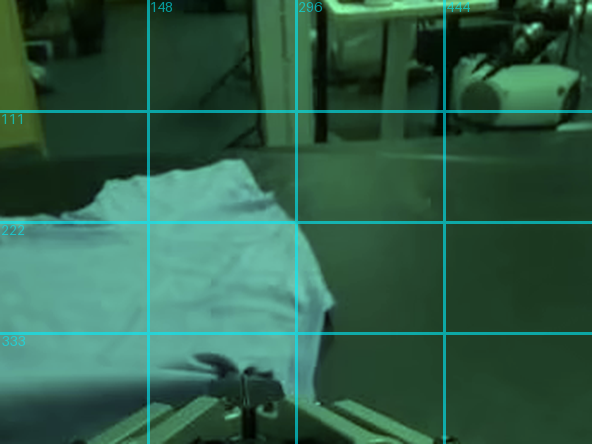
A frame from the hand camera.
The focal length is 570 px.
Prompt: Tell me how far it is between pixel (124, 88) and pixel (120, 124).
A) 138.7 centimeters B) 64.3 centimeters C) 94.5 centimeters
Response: B)

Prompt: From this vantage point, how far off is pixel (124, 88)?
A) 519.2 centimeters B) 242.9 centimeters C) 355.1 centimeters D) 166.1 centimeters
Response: C)

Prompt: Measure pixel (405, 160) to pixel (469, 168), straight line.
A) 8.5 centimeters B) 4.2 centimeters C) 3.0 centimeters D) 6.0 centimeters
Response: D)

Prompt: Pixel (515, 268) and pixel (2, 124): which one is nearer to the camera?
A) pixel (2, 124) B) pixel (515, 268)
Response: B)

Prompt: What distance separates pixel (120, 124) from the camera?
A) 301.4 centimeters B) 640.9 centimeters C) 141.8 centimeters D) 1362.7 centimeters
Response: A)

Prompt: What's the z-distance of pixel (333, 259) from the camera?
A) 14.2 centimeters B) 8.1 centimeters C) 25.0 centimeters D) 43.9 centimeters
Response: D)

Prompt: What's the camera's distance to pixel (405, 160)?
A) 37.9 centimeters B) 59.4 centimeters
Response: B)

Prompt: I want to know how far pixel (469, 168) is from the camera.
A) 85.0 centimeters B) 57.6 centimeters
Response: B)

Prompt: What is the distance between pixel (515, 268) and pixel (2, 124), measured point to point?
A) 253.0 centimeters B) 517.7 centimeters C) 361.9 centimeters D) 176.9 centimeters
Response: A)

